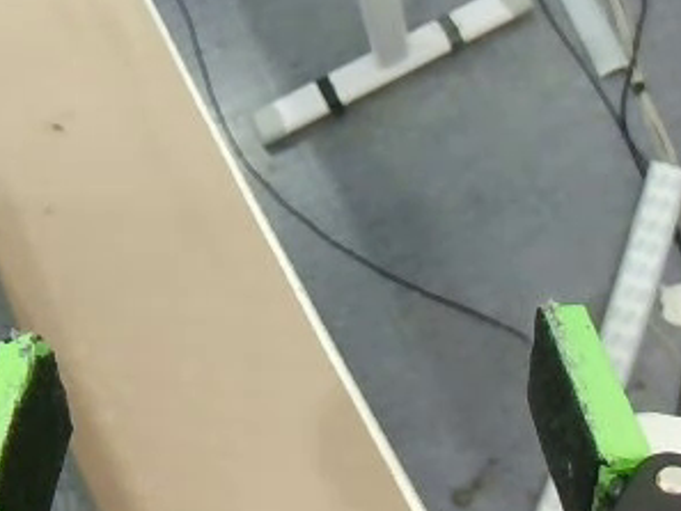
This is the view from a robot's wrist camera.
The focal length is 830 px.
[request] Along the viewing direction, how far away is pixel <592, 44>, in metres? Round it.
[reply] Roughly 1.41 m
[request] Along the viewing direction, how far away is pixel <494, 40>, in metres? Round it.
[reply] Roughly 1.44 m
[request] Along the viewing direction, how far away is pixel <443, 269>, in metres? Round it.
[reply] Roughly 1.34 m
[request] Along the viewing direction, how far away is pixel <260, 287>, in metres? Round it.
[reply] Roughly 0.42 m
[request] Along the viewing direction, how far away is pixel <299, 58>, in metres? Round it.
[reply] Roughly 1.46 m
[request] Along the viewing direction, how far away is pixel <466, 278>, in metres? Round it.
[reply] Roughly 1.33 m
